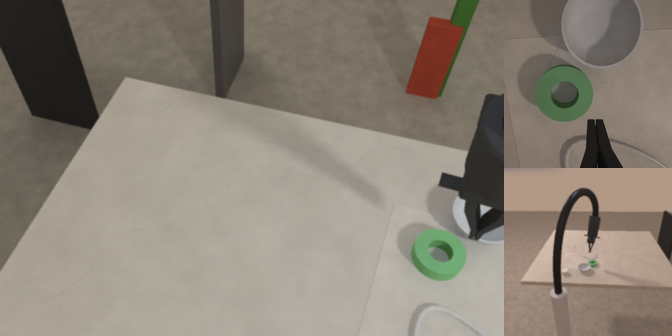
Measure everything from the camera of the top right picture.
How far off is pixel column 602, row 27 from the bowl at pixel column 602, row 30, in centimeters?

roughly 0.4 centimeters

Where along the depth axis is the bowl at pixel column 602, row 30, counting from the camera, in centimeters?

roughly 19.3 centimeters

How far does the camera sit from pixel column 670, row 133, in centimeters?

roughly 24.4 centimeters

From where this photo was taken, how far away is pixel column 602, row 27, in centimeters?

roughly 19.2 centimeters

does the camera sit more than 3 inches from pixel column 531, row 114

yes

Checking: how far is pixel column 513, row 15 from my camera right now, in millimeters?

roughly 179 millimeters

